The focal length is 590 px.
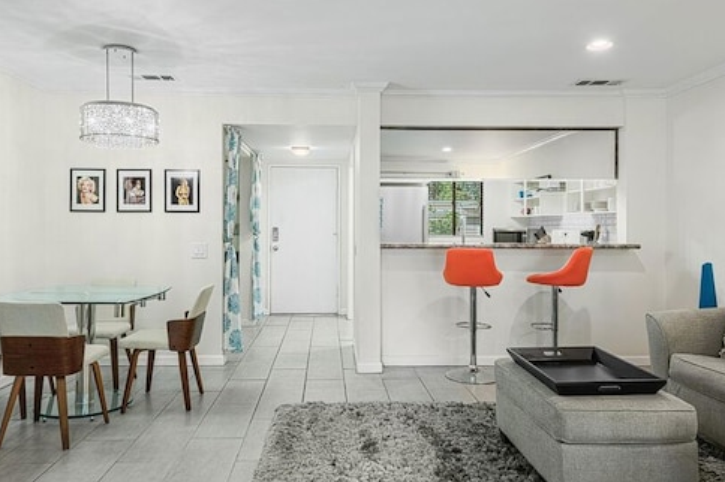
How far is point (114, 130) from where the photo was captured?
4.15 meters

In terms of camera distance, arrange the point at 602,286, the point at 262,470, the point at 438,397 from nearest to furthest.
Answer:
the point at 262,470
the point at 438,397
the point at 602,286

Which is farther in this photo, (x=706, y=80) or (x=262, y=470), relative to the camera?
(x=706, y=80)

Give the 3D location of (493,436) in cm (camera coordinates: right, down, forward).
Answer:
(74, 110, 322)

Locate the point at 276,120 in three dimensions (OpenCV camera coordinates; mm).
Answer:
(-753, -1063, 5305)

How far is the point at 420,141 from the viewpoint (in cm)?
530

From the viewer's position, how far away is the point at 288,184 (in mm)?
8557

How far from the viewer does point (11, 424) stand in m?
3.74

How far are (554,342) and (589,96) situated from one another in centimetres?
225

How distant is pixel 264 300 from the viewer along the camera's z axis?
8.51m

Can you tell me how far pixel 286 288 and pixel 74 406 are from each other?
468 cm

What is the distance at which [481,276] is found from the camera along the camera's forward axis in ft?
14.7

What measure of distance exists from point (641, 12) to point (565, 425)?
2434 millimetres

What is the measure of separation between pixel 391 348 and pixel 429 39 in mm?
2654

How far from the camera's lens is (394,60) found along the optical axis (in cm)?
433

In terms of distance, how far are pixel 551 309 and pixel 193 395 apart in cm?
302

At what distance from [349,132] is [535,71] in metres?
1.95

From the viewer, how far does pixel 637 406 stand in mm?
2313

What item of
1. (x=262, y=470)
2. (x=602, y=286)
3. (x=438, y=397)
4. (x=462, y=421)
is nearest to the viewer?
(x=262, y=470)

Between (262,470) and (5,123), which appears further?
(5,123)

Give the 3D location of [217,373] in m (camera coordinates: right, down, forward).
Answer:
(-1.22, 1.13, 5.04)

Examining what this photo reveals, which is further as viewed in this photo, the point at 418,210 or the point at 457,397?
the point at 418,210

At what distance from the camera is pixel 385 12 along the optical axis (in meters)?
3.41
